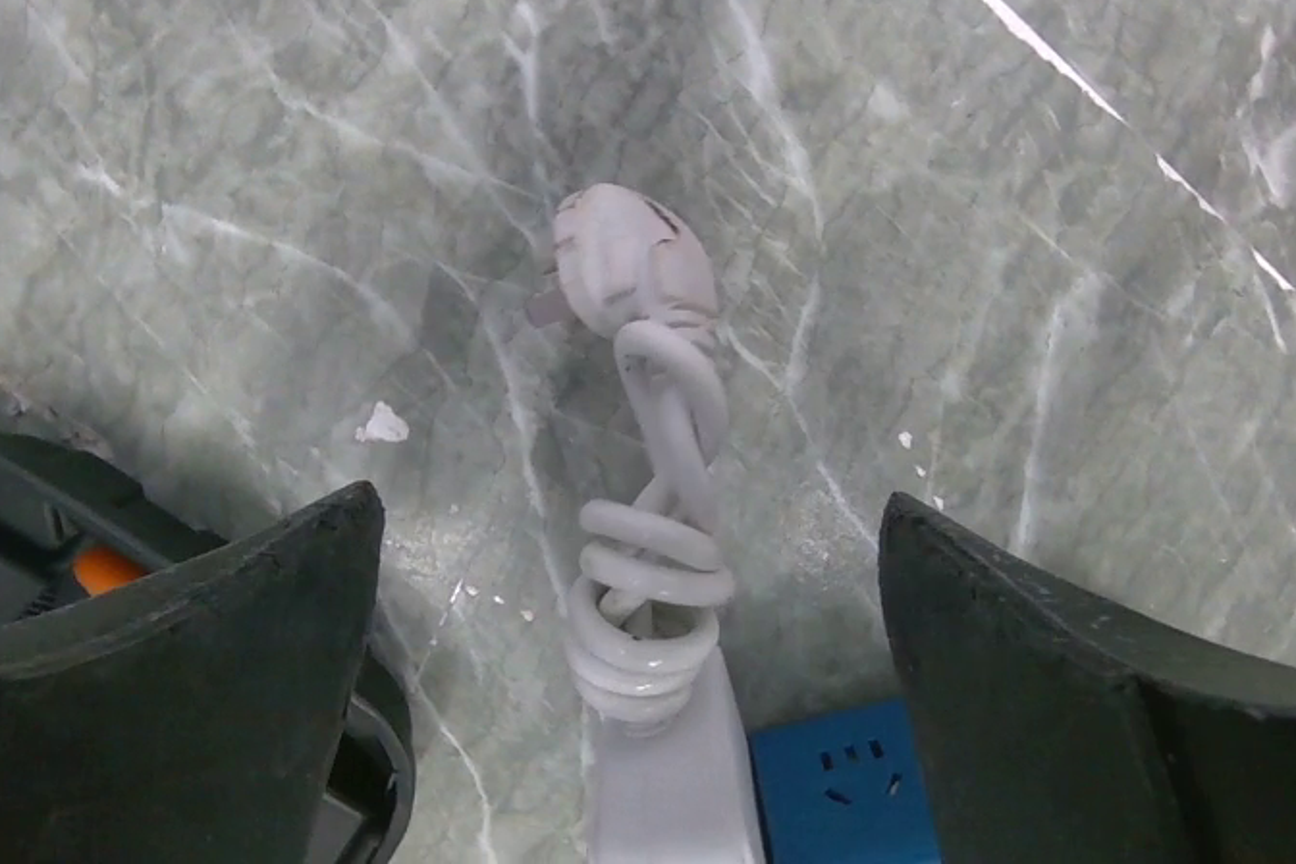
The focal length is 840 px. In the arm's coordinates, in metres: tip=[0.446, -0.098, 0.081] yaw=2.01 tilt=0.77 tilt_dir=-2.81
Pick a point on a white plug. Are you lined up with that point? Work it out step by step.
White plug: pixel (670, 778)
Where the gripper would land if lowered vertically: (617, 442)
Gap right in the picture ≈ 0.009 m
Gap up in the picture ≈ -0.057 m
Picture right, in the arm's axes = (cos(yaw), sin(yaw)) = (cos(2.01), sin(2.01)) = (-0.425, 0.905)
Picture up, in the arm's axes = (-sin(yaw), cos(yaw)) = (-0.905, -0.425)
Move = gap right × picture right + gap up × picture up = 0.009 × (-0.425, 0.905) + (-0.057) × (-0.905, -0.425) = (0.048, 0.032) m
Goal = tip + move = (0.446, -0.098) + (0.048, 0.032) = (0.494, -0.066) m
Length of the move = √(0.048² + 0.032²) = 0.058 m
Lined up (within 0.02 m)? 0.058 ≥ 0.02, so no
